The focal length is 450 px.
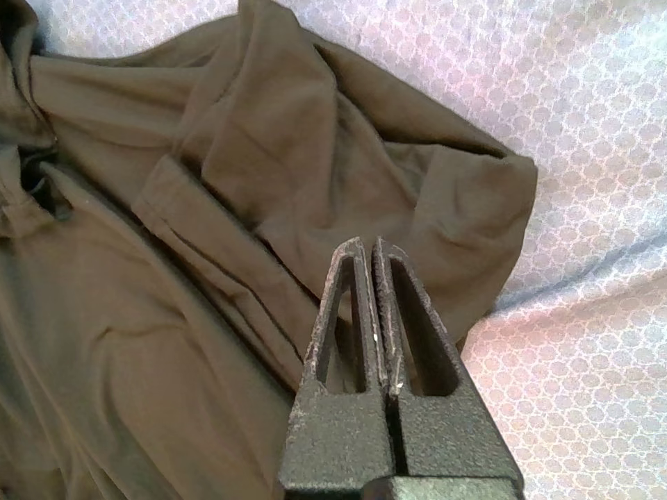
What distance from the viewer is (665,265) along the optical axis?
0.172m

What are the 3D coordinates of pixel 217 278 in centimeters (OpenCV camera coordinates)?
(-6.3, 1.6, 24.3)

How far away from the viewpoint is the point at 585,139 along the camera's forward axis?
0.610 ft

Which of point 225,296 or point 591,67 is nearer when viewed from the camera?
point 591,67

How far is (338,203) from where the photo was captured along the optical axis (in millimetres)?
219

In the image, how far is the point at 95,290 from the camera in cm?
29.1

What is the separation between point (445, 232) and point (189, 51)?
0.573 ft

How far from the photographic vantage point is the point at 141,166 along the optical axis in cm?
26.9

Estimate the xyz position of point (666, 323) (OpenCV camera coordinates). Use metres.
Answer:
(0.136, 0.030, 0.181)

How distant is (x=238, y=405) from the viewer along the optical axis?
239mm

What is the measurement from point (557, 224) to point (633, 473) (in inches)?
4.49

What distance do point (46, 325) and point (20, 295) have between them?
31 mm

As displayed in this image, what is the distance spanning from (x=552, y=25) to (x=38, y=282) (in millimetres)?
344

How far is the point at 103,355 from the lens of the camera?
29.5 centimetres

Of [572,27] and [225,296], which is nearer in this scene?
[572,27]

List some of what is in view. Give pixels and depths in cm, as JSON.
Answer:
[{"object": "garment", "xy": [163, 243], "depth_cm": 26.0}]

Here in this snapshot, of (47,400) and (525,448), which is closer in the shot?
(525,448)

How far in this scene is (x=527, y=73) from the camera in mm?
190
